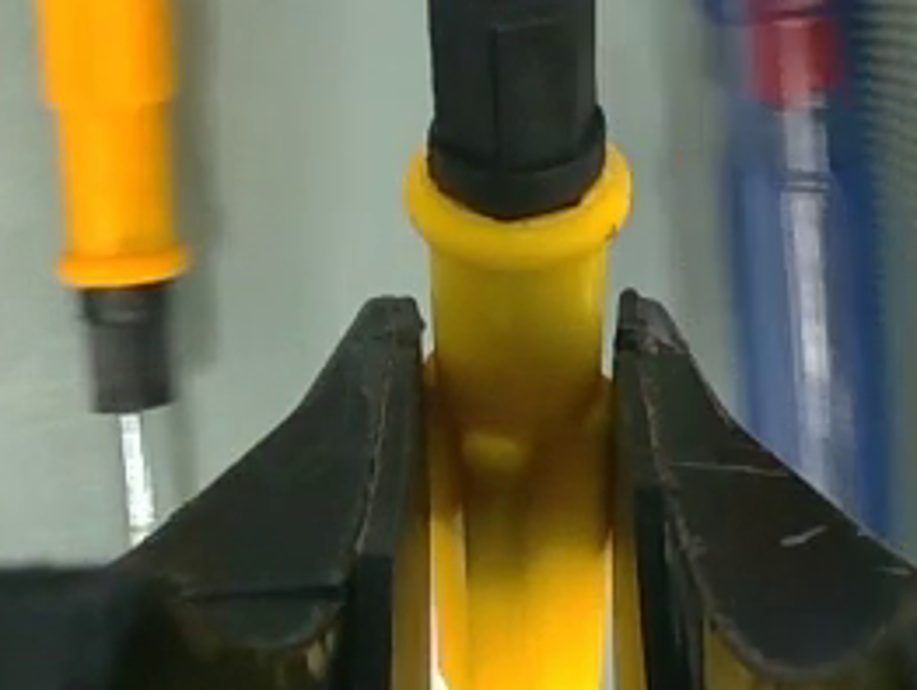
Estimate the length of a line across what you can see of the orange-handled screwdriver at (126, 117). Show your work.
Actual size ≈ 1.5 cm
Opposite edges: (60, 121), (168, 115)
Size in the image = sqrt((168 - 60)^2 + (121 - 115)^2) = 108 px
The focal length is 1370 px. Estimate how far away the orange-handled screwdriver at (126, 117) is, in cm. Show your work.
Depth = focal length * actual size / size in the image = 1370 * 1.5 / 108 = 19.0 cm
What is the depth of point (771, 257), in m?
0.198
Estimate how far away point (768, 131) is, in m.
0.196
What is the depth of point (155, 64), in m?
0.191
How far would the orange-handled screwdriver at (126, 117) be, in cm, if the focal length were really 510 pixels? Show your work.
Depth = focal length * actual size / size in the image = 510 * 1.5 / 108 = 7.1 cm
